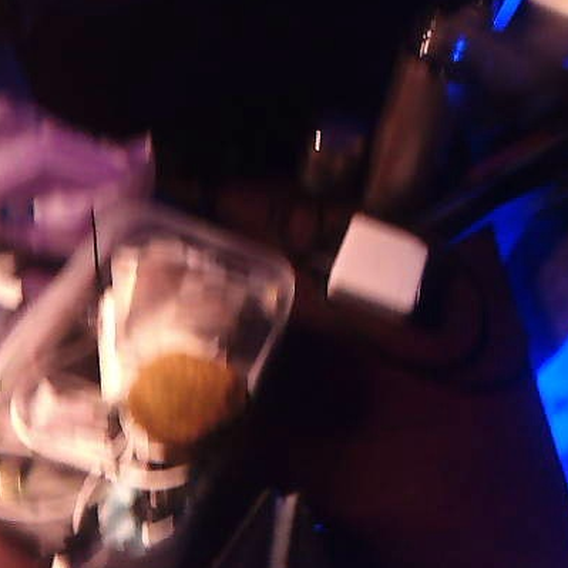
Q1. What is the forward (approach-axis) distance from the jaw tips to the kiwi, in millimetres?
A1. 214mm forward.

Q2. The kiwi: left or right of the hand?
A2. Looks like left.

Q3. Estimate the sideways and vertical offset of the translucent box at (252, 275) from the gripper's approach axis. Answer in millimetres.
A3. Go 60mm to the left and 159mm down.

